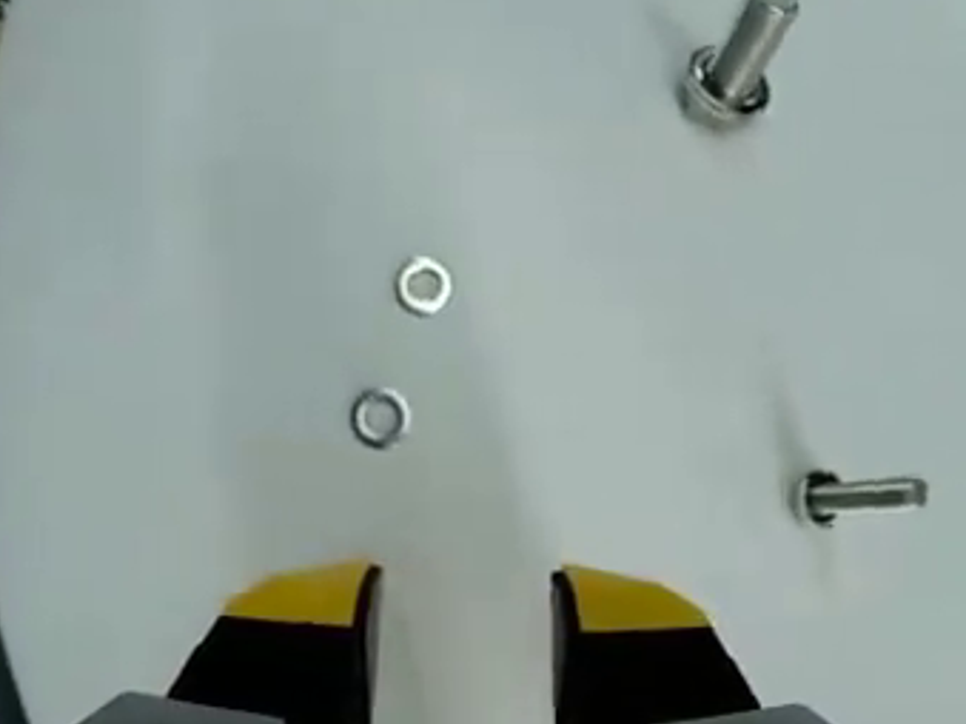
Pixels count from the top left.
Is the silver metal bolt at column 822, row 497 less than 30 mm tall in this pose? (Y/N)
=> N.
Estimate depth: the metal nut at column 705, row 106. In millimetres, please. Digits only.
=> 206
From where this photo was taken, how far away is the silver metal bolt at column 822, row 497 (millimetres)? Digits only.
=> 161
